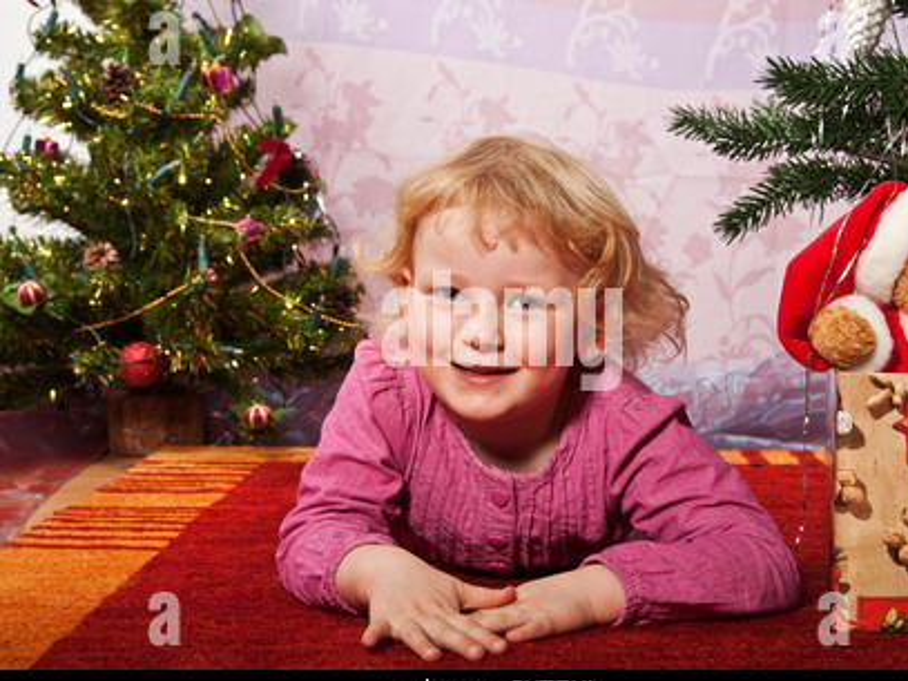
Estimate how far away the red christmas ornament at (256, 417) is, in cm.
162.7
